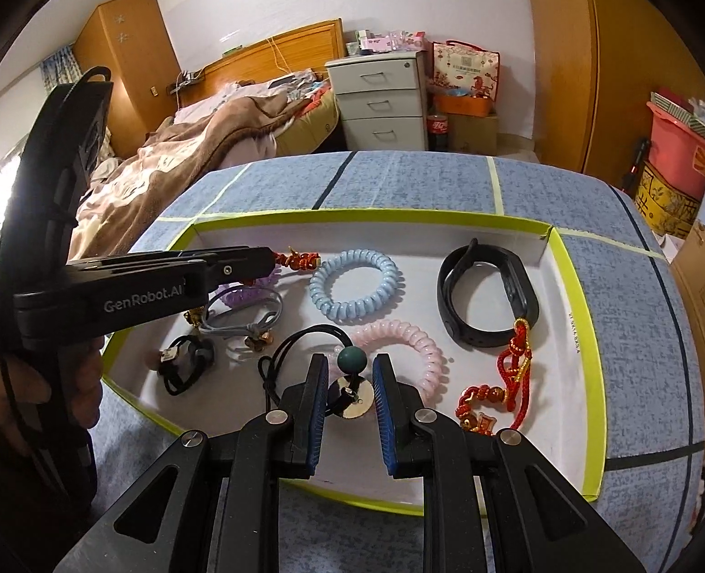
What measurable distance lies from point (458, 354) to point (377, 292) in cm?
5.5

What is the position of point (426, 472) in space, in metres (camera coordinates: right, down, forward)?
(0.021, 0.051, 0.063)

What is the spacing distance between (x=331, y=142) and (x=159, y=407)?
4.327 feet

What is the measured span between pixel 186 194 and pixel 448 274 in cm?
37.9

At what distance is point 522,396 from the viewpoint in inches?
3.89

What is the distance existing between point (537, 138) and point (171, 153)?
5.990 feet

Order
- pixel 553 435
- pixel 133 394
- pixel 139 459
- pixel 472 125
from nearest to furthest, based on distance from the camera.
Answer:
pixel 553 435, pixel 139 459, pixel 133 394, pixel 472 125

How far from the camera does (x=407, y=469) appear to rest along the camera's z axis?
0.209 feet

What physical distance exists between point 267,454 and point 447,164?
27.7cm

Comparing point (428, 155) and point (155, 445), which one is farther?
point (428, 155)

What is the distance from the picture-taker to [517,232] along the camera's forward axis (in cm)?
14.7

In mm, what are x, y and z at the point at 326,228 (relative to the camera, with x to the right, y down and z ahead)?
(-17, -39, 185)

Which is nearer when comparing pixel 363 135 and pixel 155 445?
pixel 155 445

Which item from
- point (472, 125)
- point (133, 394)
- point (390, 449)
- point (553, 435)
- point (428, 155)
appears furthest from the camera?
point (472, 125)

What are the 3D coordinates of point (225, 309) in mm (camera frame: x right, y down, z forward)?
(-87, 16, 179)

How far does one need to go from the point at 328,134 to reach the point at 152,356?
1.216 metres

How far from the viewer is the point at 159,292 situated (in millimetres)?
78

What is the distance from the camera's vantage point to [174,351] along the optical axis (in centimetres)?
14.6

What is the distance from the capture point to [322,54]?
1170 millimetres

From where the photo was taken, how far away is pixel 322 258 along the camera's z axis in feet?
0.634

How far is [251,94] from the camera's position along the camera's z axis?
120.5cm

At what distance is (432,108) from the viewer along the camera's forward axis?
1166mm

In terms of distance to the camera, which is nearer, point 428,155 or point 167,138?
point 428,155
